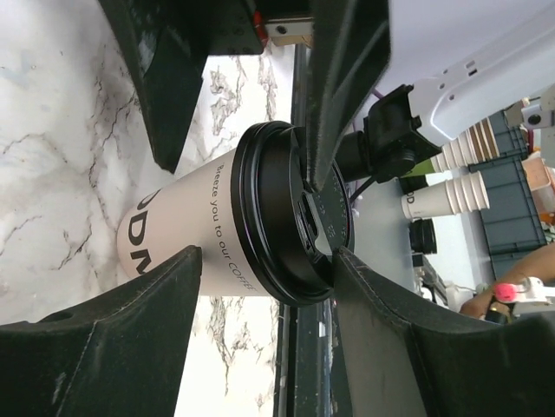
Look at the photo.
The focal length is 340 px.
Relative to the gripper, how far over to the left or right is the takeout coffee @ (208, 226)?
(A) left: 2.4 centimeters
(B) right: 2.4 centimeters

A

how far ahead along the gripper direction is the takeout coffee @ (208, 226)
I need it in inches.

0.3 inches

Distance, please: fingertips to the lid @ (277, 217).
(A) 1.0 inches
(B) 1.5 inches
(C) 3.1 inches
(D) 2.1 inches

A

